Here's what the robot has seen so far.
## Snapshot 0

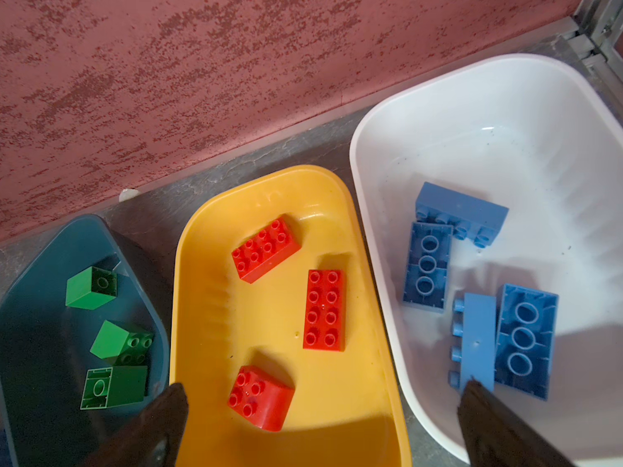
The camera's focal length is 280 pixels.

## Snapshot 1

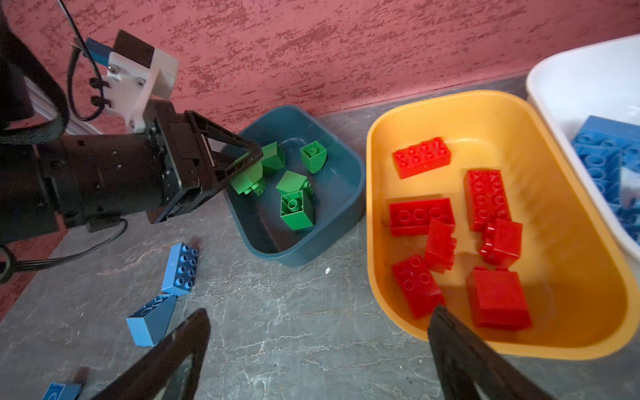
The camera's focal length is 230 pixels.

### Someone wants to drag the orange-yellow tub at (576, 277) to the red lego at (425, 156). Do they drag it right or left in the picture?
left

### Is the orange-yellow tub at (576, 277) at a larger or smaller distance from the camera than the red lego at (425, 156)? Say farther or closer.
closer

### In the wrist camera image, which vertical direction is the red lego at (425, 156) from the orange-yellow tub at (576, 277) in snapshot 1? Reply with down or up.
up

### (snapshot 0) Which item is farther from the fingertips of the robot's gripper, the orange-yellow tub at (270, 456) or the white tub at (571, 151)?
white tub

